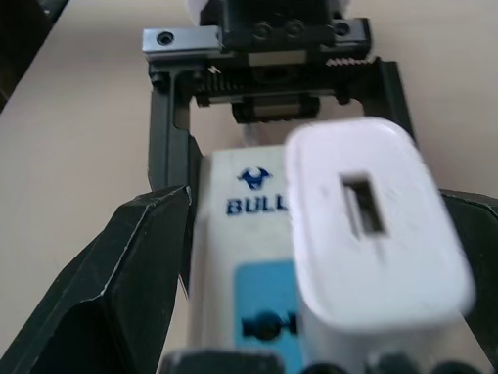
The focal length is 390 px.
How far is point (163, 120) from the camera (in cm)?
13.0
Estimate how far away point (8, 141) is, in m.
0.190
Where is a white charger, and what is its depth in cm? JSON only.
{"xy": [384, 276], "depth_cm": 6.6}
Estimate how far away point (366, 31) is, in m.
0.132
